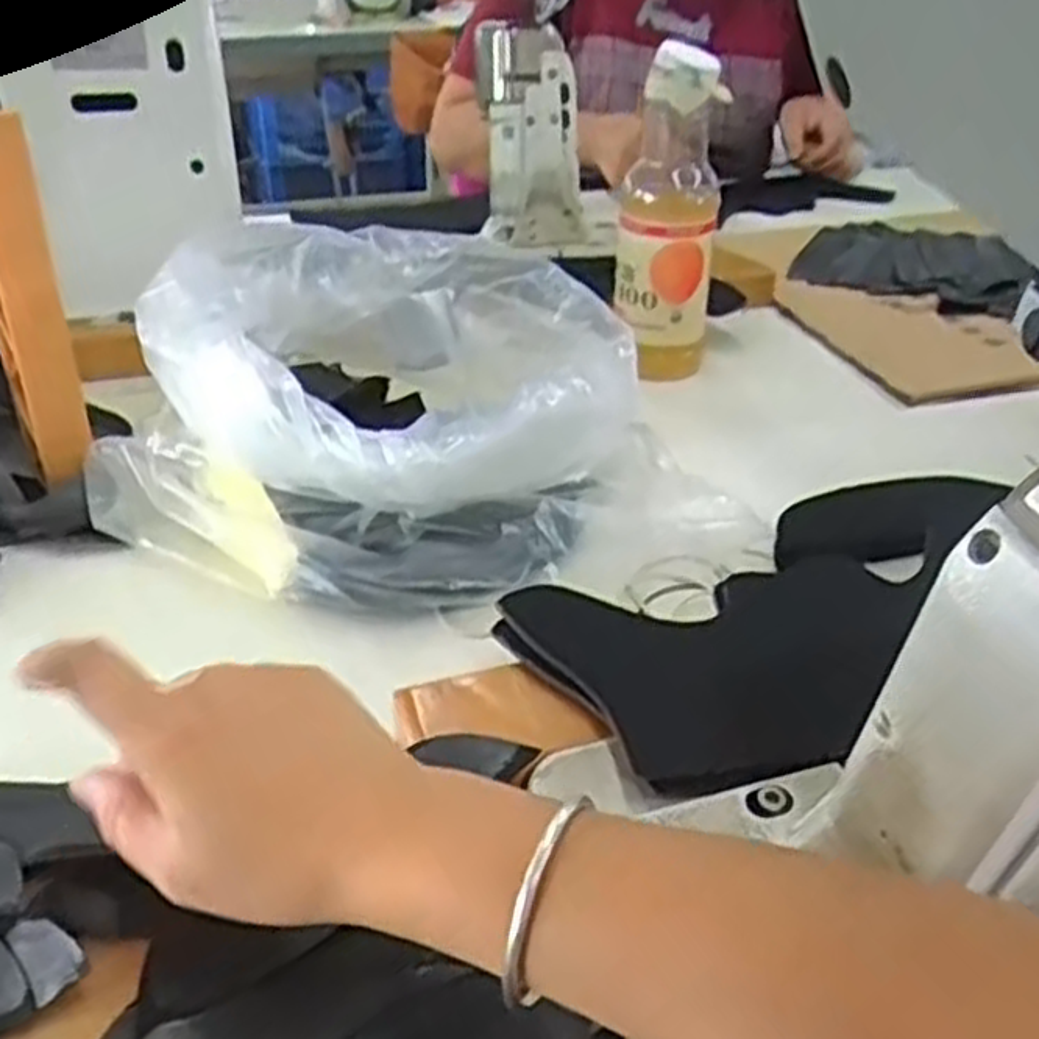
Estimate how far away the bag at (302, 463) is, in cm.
56.3
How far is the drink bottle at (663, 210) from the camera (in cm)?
70.2
